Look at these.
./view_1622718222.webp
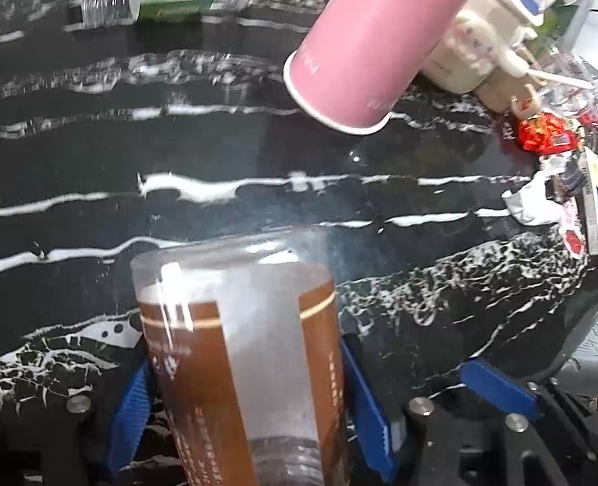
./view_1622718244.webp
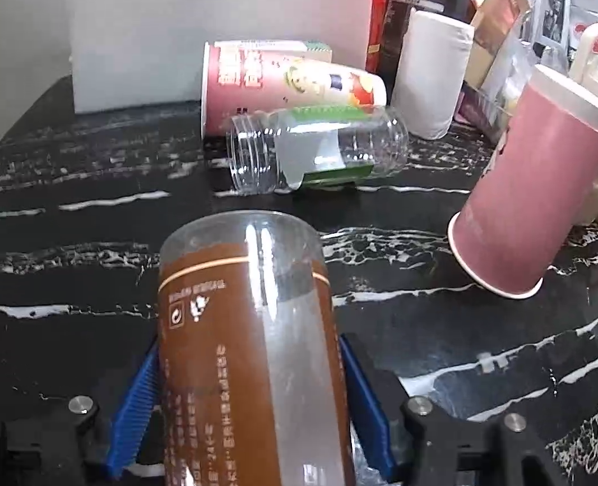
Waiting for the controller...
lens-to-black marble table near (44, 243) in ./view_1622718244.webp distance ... 19.4 centimeters
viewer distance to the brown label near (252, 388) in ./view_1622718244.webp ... 7.8 centimeters
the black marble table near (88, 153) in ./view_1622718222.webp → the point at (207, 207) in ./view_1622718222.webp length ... 7.5 centimeters
